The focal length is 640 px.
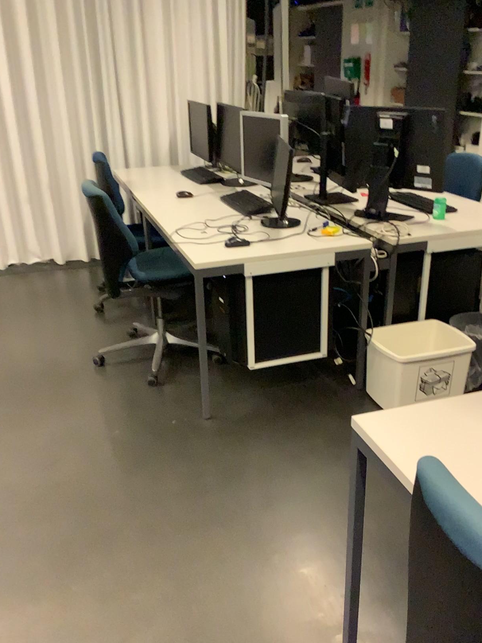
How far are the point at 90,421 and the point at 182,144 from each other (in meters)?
2.75

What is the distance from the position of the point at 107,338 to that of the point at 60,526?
160cm

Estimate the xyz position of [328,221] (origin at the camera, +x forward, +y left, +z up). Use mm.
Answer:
(3055, -421, 479)

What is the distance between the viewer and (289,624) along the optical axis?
5.85 ft

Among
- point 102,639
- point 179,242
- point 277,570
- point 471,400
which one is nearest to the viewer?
point 471,400

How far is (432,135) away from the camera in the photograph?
3.59 metres

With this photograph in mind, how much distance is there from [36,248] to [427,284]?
3.13 metres

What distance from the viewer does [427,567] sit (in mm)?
895

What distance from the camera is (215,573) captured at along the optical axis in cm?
197

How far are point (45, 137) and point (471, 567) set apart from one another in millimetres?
4542

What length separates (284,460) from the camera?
2526mm

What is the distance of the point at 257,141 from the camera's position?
3.53m

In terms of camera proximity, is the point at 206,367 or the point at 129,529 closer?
the point at 129,529

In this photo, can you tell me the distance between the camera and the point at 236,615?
1.82 meters

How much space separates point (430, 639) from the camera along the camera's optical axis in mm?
901

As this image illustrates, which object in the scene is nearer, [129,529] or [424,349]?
[129,529]

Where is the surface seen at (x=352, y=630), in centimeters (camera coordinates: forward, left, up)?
(158, -28, -78)

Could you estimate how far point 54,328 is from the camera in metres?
3.82

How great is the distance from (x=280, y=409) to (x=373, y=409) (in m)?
0.42

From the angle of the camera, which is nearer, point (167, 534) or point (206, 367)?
point (167, 534)

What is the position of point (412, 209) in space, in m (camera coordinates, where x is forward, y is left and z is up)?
(3.12, -0.84, 0.55)

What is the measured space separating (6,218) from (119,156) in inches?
37.7

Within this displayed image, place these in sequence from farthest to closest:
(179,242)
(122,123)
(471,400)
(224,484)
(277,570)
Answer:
(122,123), (179,242), (224,484), (277,570), (471,400)
